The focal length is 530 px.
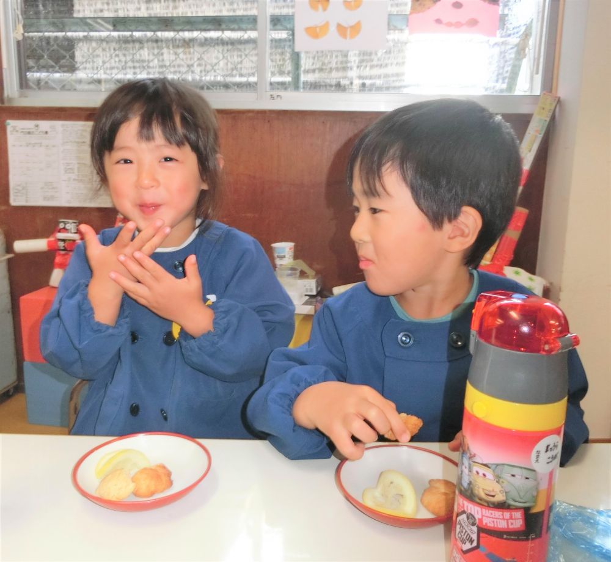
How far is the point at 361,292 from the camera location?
94cm

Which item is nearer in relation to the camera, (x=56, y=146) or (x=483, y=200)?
(x=483, y=200)

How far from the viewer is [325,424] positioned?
0.64 metres

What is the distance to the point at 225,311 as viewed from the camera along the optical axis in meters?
0.97

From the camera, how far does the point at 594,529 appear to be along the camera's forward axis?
0.54 m

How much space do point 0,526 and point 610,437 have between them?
1.92m

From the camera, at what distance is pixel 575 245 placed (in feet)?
6.04

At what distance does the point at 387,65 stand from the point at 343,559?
2.09m

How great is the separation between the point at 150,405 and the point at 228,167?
4.39 feet

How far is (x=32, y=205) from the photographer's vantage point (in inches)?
91.7

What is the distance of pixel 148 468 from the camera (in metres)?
0.64

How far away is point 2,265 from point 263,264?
171cm

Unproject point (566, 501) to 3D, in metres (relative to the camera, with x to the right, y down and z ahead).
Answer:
(0.30, 0.26, 0.62)

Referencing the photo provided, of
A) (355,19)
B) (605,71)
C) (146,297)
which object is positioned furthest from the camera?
(355,19)

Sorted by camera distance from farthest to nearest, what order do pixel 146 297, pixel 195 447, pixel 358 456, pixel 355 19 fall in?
pixel 355 19, pixel 146 297, pixel 195 447, pixel 358 456

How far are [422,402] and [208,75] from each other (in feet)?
6.21

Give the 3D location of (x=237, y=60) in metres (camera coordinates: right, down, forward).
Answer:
(-0.29, -0.94, 2.27)

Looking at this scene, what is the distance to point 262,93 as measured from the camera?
7.32ft

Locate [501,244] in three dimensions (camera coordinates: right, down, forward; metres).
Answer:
(0.73, -0.14, 1.96)

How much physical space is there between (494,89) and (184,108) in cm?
161

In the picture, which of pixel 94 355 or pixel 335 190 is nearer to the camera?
pixel 94 355

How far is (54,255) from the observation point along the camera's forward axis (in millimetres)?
2363

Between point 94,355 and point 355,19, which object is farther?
point 355,19
